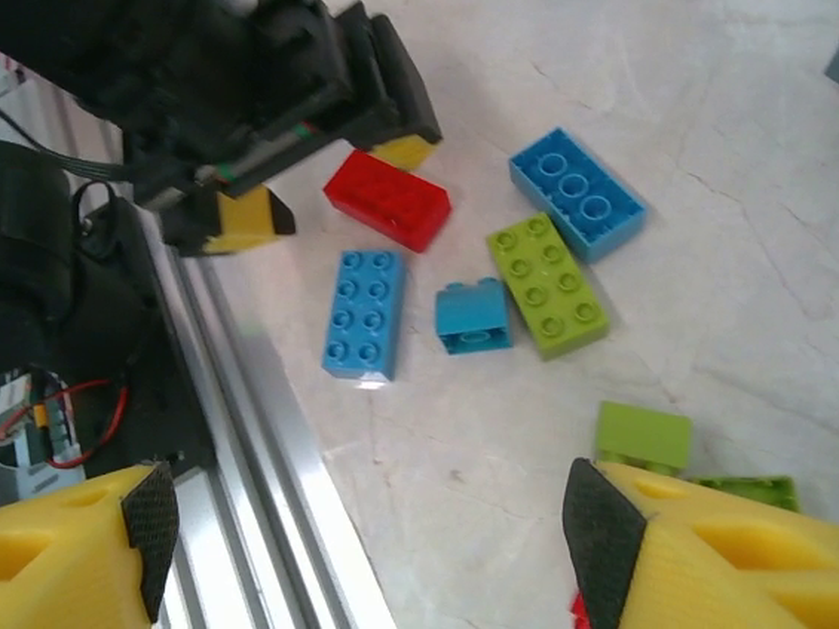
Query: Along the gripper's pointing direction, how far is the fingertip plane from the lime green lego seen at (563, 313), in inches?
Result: The lime green lego seen at (563, 313) is 6.2in ahead.
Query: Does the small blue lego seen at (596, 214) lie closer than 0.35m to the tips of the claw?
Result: yes
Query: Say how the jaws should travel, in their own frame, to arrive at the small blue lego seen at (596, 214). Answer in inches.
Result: In the gripper frame, the offset from the fingertips to the small blue lego seen at (596, 214) is 4.3in to the right, 1.0in down and 7.7in forward.
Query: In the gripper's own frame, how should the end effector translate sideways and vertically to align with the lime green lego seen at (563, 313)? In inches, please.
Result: To center the lime green lego seen at (563, 313) on the tool axis, the gripper moves 3.5in to the right and 2.2in down.
